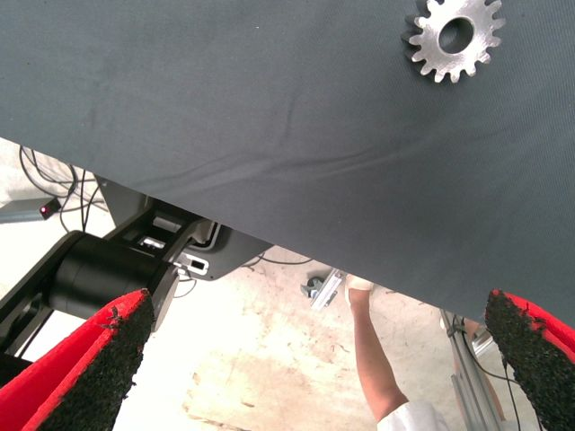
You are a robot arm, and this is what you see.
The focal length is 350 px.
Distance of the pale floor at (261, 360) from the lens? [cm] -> about 175.6 centimeters
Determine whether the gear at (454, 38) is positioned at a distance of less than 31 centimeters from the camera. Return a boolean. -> true
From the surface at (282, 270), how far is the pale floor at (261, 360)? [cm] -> about 62.0 centimeters
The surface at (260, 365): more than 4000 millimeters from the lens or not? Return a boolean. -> false
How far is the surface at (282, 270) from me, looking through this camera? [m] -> about 1.415 meters
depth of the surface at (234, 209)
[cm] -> about 24.8 centimeters
